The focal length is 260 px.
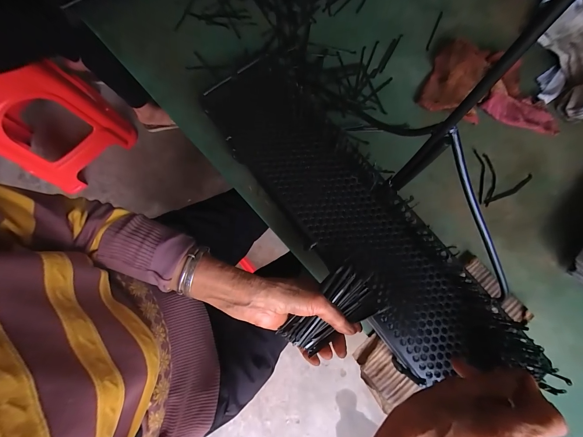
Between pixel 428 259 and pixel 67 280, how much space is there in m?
0.411

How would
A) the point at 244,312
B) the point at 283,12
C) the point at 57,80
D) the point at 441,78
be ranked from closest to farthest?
the point at 244,312 → the point at 441,78 → the point at 283,12 → the point at 57,80

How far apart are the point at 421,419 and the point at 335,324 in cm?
11.0

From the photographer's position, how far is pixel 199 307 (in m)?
0.417

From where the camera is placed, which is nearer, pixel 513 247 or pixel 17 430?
pixel 17 430

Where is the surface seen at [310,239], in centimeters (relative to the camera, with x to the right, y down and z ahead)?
(2.7, 2.9, 36.1)

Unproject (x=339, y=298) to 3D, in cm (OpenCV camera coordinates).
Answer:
(5.9, 9.7, 31.7)

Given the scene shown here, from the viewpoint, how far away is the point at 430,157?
28.3 centimetres

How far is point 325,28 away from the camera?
53.8 cm

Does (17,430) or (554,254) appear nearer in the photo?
(17,430)

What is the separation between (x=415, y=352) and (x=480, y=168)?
347 mm

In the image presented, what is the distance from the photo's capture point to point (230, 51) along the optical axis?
1.678 ft

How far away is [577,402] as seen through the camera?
15.16 inches

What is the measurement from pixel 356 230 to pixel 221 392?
0.323 metres

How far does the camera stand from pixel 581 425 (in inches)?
14.88

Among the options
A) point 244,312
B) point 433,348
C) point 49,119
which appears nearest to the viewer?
point 244,312

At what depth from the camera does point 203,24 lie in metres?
0.546

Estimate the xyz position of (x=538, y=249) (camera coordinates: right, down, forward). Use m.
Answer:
(0.412, 0.052, 0.435)

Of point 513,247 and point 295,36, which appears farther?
point 295,36

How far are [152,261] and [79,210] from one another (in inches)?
3.76

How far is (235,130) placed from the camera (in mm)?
435

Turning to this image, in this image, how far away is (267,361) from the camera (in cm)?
45.1

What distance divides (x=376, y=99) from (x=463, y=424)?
48.1 centimetres
